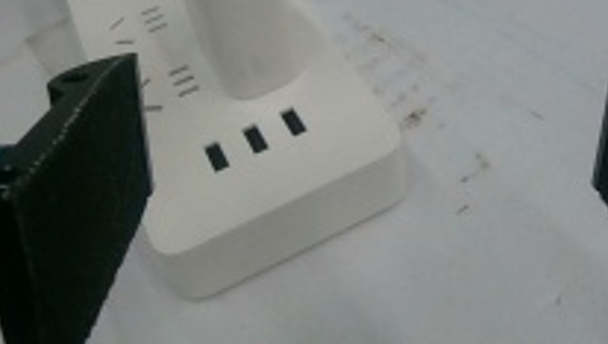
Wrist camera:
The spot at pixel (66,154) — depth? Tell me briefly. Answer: Looks like 9cm.
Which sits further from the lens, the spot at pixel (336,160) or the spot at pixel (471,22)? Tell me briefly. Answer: The spot at pixel (471,22).
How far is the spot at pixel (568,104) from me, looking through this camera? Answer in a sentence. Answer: The depth is 24cm.
